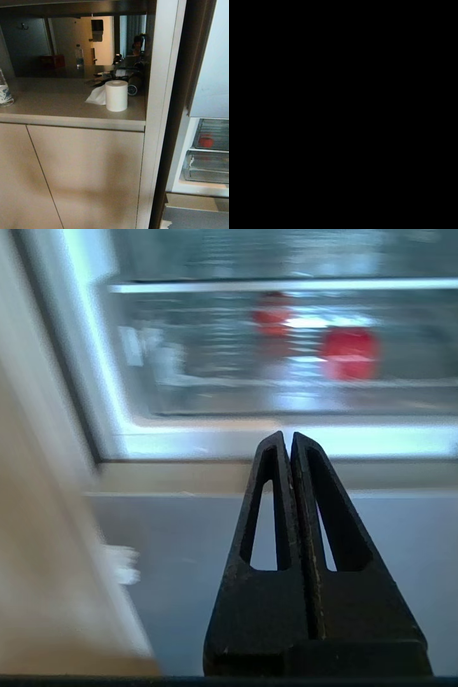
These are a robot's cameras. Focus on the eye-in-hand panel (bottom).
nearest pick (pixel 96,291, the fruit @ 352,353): pixel 96,291
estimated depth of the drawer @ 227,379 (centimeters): 51.8
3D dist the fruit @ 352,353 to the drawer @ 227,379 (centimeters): 15.7
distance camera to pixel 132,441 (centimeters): 54.8
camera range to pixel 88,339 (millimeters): 461
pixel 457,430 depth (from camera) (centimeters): 49.1
